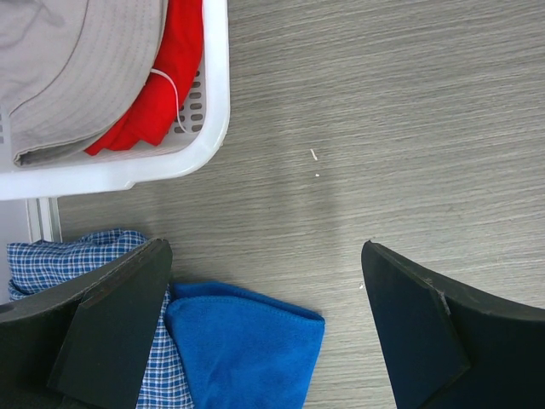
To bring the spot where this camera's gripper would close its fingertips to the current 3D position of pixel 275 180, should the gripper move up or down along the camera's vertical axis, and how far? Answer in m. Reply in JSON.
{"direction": "up", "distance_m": 0.041}

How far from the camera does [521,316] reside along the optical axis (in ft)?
0.214

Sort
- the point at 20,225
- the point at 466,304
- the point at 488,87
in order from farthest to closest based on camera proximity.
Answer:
the point at 20,225 → the point at 488,87 → the point at 466,304

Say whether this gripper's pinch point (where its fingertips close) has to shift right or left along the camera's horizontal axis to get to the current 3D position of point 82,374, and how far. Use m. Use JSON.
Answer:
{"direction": "left", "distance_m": 0.043}

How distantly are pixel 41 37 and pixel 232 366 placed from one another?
29.0 centimetres

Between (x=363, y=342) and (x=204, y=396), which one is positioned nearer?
(x=204, y=396)

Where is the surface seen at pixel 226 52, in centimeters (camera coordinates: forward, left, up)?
(18.6, 2.6, 8.6)

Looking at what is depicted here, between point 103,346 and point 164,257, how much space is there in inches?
2.13

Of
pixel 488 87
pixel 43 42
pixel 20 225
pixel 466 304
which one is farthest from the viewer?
pixel 20 225

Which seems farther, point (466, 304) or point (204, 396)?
point (204, 396)

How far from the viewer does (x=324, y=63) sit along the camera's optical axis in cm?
28.3

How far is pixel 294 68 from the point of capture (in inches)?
11.26

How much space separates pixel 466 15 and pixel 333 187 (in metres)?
0.176

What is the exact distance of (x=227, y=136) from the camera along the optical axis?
0.293 m

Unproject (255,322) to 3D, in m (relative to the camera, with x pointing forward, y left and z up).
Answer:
(0.280, 0.015, -0.097)

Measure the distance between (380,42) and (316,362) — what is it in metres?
0.274

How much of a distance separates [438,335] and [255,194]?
220 millimetres

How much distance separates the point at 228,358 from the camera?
0.277 m

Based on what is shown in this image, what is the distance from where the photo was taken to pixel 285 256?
29.0 cm

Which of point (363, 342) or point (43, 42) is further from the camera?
point (363, 342)

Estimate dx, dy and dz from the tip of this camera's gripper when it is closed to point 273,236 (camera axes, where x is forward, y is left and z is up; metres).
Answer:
(0.141, -0.004, -0.008)

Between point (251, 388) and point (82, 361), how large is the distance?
0.759 feet

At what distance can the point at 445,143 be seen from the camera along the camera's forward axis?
274mm

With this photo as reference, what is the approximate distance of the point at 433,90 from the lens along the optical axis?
10.78 inches

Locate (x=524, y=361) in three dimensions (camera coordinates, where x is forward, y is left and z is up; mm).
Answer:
(57, -43, -27)

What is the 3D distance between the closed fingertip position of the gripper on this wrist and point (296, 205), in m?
0.142

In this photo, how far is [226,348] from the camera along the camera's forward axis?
0.276 meters
